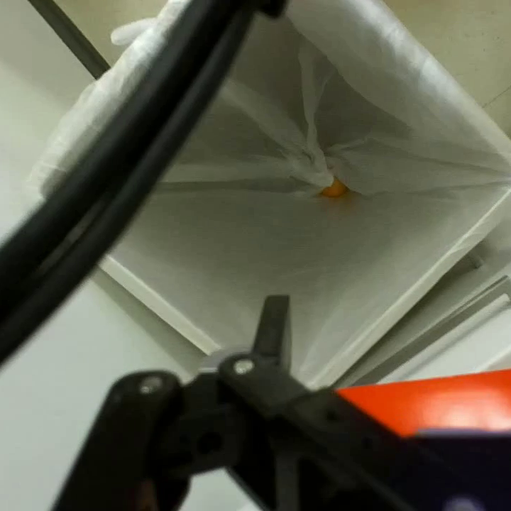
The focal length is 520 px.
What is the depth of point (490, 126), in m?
0.555
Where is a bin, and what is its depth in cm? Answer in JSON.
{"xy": [341, 107], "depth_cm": 86.1}
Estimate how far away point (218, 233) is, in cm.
83.6
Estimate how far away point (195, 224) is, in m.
0.799
